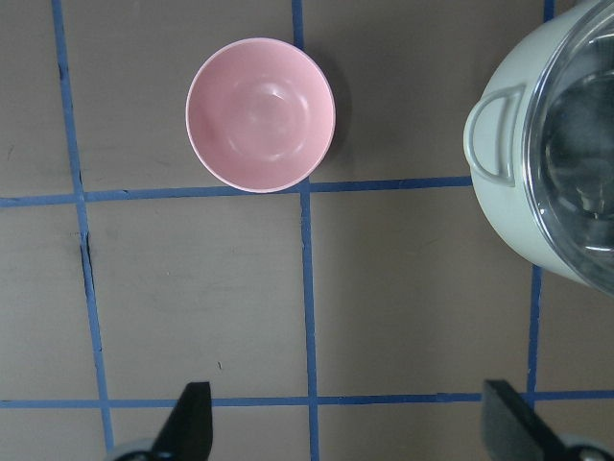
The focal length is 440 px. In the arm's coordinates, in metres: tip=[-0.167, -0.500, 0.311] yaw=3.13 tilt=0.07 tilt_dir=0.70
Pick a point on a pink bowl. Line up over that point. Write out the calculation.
Pink bowl: pixel (261, 105)
Spot straight below the gripper: (336, 242)
Offset right in the picture ≈ -0.074 m
Offset up in the picture ≈ 0.140 m
Picture right, in the arm's axes = (cos(yaw), sin(yaw)) = (cos(3.13), sin(3.13)) = (-1.000, 0.012)
Picture up, in the arm's axes = (-sin(yaw), cos(yaw)) = (-0.012, -1.000)
Move = offset right × picture right + offset up × picture up = -0.074 × (-1.000, 0.012) + 0.140 × (-0.012, -1.000) = (0.072, -0.141) m
New position = tip + move = (-0.167, -0.500) + (0.072, -0.141) = (-0.095, -0.641) m
Length of the move = √(0.072² + (-0.141)²) = 0.158 m
Lined up already (within 0.02 m)? 0.158 ≥ 0.02, so no
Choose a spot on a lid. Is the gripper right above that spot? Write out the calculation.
Lid: pixel (568, 143)
Spot straight below the gripper: (336, 242)
Offset right in the picture ≈ 0.214 m
Offset up in the picture ≈ 0.099 m
Picture right, in the arm's axes = (cos(yaw), sin(yaw)) = (cos(3.13), sin(3.13)) = (-1.000, 0.012)
Picture up, in the arm's axes = (-sin(yaw), cos(yaw)) = (-0.012, -1.000)
Move = offset right × picture right + offset up × picture up = 0.214 × (-1.000, 0.012) + 0.099 × (-0.012, -1.000) = (-0.215, -0.096) m
New position = tip + move = (-0.167, -0.500) + (-0.215, -0.096) = (-0.382, -0.596) m
Length of the move = √((-0.215)² + (-0.096)²) = 0.235 m
Lined up (within 0.02 m)? 0.235 ≥ 0.02, so no
